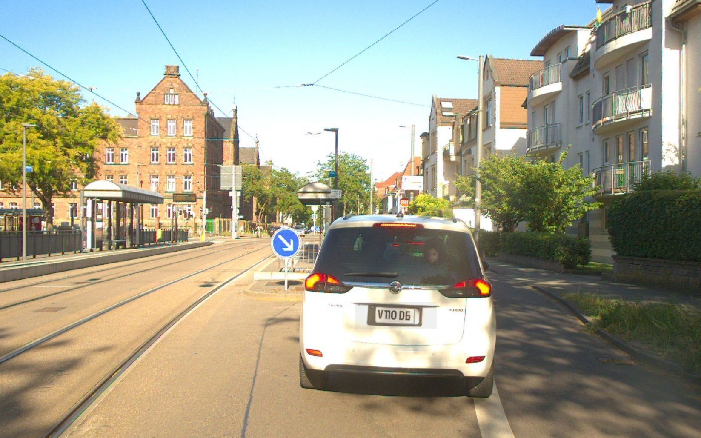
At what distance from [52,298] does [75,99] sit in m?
46.2

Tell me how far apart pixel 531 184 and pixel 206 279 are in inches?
601

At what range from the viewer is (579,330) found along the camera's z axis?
1090 centimetres

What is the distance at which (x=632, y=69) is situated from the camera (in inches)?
1077

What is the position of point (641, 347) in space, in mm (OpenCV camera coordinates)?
(3835, 1613, 8962)

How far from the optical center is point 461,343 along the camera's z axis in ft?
18.8

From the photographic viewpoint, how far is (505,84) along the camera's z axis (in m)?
49.7

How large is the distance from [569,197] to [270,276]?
14.8m

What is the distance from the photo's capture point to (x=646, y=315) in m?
10.3

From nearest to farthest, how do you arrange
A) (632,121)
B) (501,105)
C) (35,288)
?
(35,288)
(632,121)
(501,105)

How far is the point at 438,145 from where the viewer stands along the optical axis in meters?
66.9

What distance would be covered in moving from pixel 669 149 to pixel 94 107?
45.3m

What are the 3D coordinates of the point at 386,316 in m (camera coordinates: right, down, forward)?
(0.31, 0.81, 5.91)

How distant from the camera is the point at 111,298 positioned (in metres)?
14.6

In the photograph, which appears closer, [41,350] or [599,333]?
[41,350]

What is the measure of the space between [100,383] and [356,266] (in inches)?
113

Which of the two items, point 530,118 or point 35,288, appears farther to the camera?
point 530,118

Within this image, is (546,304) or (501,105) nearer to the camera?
(546,304)

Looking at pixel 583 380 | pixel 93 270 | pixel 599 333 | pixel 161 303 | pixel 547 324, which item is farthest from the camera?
pixel 93 270

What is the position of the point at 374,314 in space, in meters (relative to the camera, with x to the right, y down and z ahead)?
(0.21, 0.78, 5.83)

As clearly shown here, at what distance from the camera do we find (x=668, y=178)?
62.1 feet

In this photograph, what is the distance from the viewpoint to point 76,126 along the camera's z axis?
56.4 meters

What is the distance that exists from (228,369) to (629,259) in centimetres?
1401
